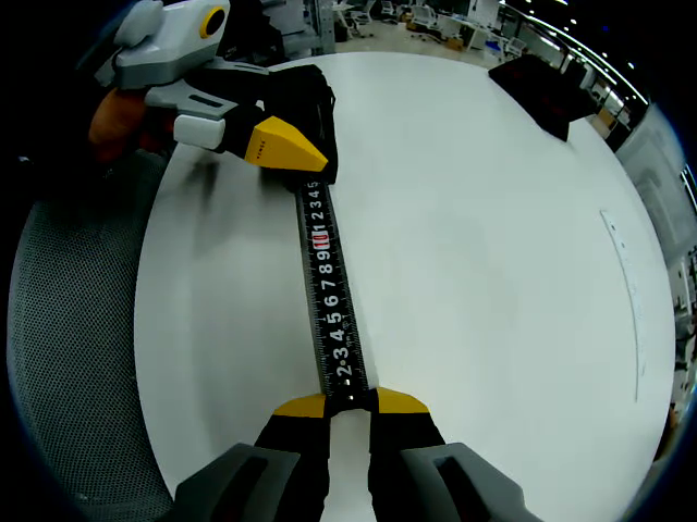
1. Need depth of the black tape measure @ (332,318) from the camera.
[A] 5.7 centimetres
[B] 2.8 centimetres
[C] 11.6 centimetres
[C] 11.6 centimetres
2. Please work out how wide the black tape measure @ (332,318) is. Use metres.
0.022 metres
